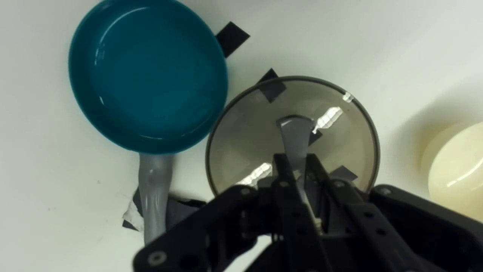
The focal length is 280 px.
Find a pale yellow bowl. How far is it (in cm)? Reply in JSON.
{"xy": [451, 161], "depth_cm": 24.0}
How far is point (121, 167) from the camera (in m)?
0.250
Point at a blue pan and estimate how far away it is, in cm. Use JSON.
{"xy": [148, 74], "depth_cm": 21.8}
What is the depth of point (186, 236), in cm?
9.4
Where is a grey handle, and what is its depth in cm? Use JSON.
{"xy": [155, 163], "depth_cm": 23.7}
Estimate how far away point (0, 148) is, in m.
0.246
